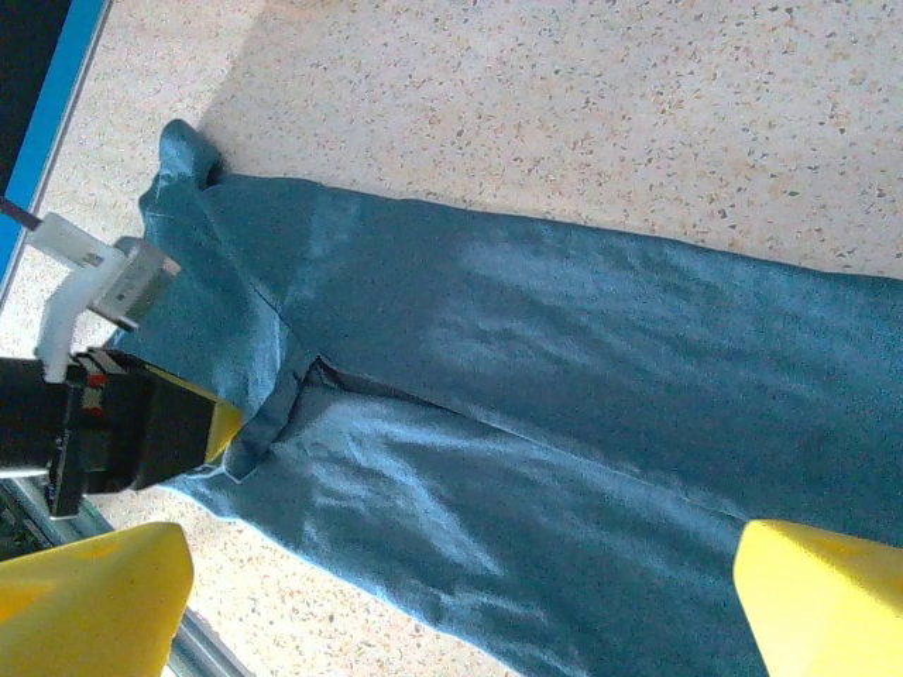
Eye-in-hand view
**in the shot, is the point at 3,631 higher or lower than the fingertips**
Lower.

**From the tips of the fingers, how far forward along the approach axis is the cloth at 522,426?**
0.162 m.

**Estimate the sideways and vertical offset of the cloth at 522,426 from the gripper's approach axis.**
Right 0.032 m, then down 0.087 m.

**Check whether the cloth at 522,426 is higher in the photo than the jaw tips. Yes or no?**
Yes.

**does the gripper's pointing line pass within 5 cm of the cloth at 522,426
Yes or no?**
No.

